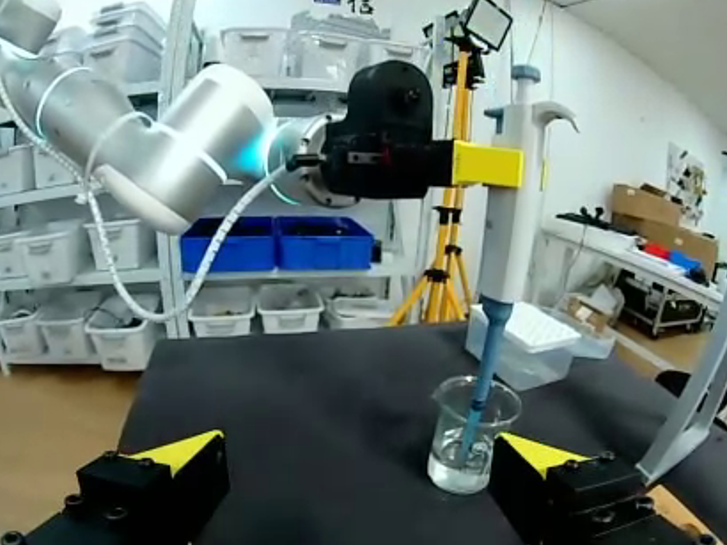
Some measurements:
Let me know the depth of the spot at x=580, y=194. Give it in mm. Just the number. 2689
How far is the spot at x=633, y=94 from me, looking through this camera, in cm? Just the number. 259.6
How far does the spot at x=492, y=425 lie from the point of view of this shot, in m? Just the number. 0.234
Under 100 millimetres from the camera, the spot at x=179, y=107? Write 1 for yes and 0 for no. 0
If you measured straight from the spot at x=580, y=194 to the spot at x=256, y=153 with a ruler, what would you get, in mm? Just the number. 3048
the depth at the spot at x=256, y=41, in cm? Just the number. 131.2
